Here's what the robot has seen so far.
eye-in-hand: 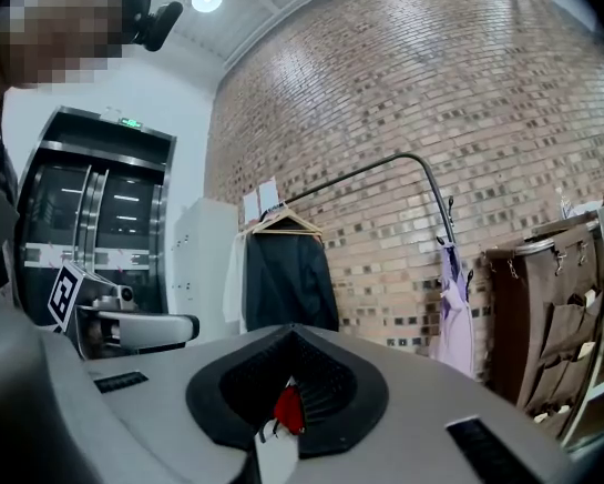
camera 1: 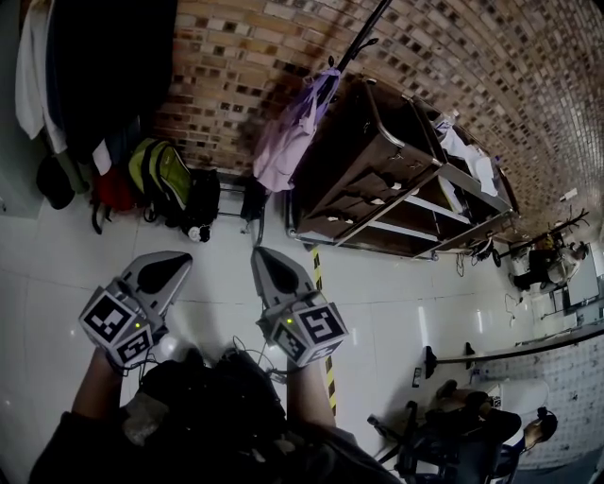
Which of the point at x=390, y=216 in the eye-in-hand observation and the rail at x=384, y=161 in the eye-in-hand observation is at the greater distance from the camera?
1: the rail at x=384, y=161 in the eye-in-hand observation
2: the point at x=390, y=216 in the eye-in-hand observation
2
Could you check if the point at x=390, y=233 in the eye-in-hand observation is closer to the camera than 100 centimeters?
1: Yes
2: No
1
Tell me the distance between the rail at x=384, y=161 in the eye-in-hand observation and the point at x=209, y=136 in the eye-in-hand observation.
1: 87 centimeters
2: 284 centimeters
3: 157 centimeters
2
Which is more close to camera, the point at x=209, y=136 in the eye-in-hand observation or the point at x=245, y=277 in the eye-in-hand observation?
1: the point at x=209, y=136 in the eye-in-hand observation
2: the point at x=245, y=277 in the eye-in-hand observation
2
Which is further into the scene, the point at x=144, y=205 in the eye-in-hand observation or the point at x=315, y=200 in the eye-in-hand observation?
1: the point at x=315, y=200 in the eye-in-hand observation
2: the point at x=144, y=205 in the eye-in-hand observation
2
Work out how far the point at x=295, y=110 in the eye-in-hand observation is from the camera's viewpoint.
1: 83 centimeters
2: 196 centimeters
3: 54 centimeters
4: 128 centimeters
4
